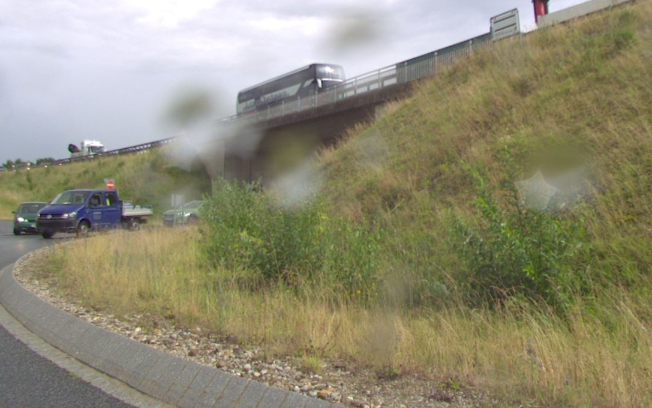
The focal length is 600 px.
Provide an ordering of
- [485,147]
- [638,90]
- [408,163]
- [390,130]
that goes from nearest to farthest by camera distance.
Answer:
[638,90], [485,147], [408,163], [390,130]

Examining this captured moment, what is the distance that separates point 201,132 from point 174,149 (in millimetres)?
3179

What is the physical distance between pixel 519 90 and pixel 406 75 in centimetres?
1344

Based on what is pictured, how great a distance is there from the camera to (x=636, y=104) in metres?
10.6

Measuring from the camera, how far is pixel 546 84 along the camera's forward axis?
13.7 m

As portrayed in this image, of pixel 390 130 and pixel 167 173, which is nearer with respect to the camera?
pixel 390 130

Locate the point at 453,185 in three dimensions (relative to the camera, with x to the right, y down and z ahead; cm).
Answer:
(253, -37, 1183)

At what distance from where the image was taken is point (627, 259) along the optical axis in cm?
698

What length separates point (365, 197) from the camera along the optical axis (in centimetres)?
1345

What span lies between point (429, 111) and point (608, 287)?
1167 centimetres

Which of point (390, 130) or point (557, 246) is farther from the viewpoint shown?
point (390, 130)

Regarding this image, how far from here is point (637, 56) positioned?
11.9m

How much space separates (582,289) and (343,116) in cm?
2692

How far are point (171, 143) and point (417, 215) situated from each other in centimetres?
5025

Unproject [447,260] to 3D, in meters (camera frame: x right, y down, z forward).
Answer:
(1.88, 0.84, 9.19)

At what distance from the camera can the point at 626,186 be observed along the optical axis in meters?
8.37

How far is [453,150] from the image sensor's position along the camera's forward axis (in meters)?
13.0

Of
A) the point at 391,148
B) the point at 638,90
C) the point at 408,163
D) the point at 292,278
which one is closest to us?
the point at 292,278

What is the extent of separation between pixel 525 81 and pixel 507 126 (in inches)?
97.6

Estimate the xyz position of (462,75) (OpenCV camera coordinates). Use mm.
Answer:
(4545, -4158, 19640)

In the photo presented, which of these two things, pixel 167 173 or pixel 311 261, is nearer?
pixel 311 261

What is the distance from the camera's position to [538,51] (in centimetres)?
1553

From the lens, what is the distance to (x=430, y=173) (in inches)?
503
